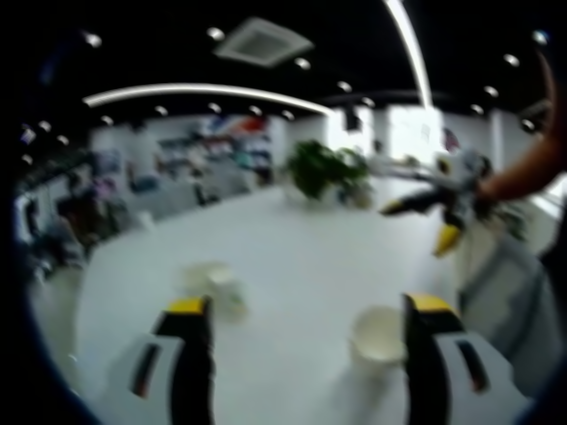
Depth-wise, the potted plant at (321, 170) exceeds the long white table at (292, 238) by 162 millimetres.
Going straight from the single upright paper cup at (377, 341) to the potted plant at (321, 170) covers 677 millimetres.
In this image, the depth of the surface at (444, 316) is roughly 64 millimetres.
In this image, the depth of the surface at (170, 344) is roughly 199 millimetres.
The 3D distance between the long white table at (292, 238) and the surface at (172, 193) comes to 789 millimetres.
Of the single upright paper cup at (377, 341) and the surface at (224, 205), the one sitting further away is the surface at (224, 205).
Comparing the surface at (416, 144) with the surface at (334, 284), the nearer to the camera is the surface at (334, 284).
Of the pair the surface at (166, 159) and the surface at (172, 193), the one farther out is the surface at (166, 159).
